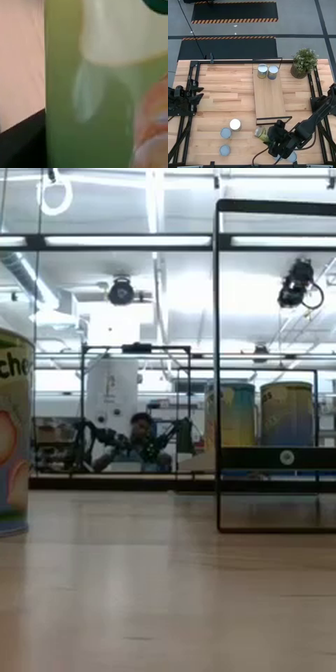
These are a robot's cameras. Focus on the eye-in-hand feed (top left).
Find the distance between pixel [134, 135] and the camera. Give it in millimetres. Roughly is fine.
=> 62 millimeters
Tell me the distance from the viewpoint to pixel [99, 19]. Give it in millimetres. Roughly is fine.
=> 62 millimeters
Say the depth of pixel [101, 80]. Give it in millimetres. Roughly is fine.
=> 64 millimeters
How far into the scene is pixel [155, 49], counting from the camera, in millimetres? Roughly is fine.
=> 59 millimeters
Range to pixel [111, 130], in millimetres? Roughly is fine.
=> 64 millimeters
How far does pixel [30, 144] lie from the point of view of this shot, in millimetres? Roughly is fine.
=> 79 millimeters
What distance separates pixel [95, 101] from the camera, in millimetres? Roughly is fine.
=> 65 millimeters
